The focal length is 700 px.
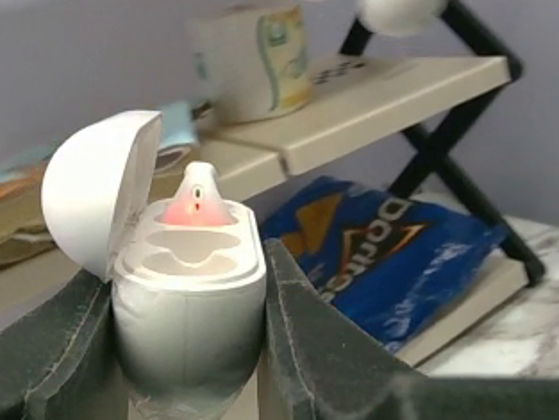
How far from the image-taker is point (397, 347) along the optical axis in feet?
1.950

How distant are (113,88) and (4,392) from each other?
660 mm

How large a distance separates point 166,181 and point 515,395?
1.189 ft

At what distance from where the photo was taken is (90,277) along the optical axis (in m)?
0.107

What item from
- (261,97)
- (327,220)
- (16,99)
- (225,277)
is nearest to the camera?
(225,277)

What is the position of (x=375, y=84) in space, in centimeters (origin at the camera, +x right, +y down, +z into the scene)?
(8.5, -11.2, 62.7)

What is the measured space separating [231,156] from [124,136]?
413 millimetres

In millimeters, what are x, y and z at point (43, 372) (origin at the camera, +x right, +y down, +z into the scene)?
(-26, 18, 77)

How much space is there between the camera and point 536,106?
808 millimetres

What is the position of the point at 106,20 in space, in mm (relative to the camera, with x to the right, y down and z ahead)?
(-174, -190, 683)

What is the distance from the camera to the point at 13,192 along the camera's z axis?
0.420 m

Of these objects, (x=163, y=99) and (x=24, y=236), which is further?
(x=163, y=99)

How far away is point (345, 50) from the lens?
78.1 centimetres

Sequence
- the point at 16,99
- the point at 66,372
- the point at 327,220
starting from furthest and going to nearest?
1. the point at 327,220
2. the point at 16,99
3. the point at 66,372

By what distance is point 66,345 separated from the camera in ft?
0.279

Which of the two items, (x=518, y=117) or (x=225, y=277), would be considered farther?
(x=518, y=117)

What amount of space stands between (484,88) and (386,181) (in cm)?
33.2

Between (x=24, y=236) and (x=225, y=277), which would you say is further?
(x=24, y=236)

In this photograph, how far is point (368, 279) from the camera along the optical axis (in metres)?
0.653

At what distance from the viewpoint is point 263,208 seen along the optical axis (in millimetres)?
829

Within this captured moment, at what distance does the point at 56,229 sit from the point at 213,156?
0.431 metres

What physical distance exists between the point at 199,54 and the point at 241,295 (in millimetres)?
536

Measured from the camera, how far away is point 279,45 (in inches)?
23.29
